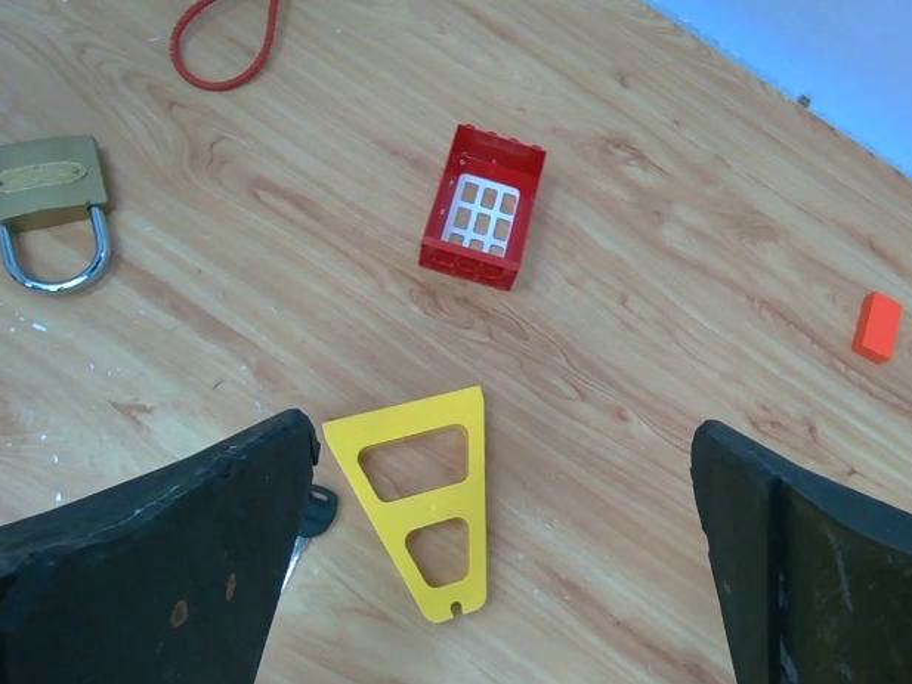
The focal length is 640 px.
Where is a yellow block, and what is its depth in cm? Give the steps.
Location: (390, 424)
Edges: (400, 405), (451, 616)
Apparent size = √((451 - 400)² + (616 - 405)²) = 217 px
Actual size ≈ 12.2 cm
Depth = focal length × actual size / apparent size = 640 × 12.2 / 217 = 36.0 cm
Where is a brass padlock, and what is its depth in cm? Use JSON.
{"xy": [37, 180], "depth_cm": 37.5}
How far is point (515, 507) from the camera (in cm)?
38.7
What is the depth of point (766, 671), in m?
0.101
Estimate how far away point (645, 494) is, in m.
0.407
